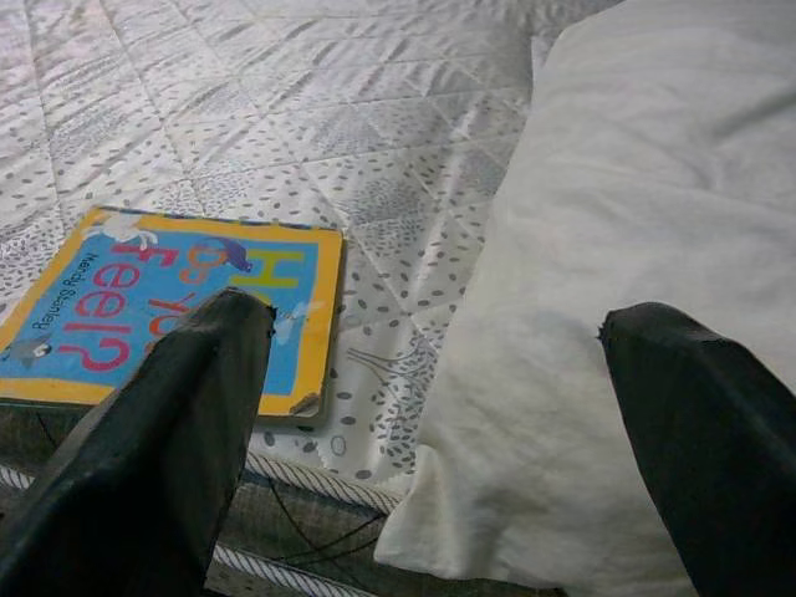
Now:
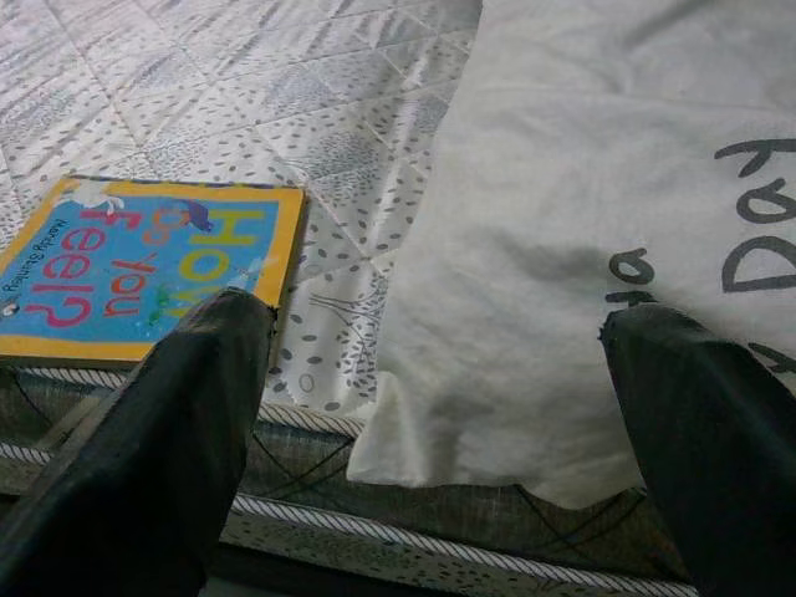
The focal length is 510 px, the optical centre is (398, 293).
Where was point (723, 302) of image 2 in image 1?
out of view
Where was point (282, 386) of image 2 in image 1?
[313, 446]
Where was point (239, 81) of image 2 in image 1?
[290, 116]
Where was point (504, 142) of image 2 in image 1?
[579, 223]
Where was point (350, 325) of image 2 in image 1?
[386, 385]
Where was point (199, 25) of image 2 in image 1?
[255, 57]
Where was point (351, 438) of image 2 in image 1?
[382, 513]
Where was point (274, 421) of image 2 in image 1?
[301, 485]
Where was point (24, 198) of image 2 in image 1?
[67, 214]
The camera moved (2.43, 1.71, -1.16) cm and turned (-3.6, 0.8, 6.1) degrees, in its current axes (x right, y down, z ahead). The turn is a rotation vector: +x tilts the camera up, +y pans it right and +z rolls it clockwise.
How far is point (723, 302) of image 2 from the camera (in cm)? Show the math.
Match in image 1: out of view, so can't triangulate
Estimated depth ≈ 16.2 cm
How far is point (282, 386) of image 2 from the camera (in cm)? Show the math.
Match in image 1: (313, 446)
Lens distortion: small
Without the rotation = (313, 446) rotated by (3.6, -0.8, -6.1) degrees = (322, 420)
Disparity in x = 322 - 282 = 40 px
Pixels from centre = 322 - 398 = -76 px
Depth = (focal length × move right - pixels from centre × move ahead) / disparity = (510 × 2.43 - (-76) × (-1.16)) / 40 = (1239.3 - 88.16) / 40 = 1151.14 / 40 = 28.8 cm
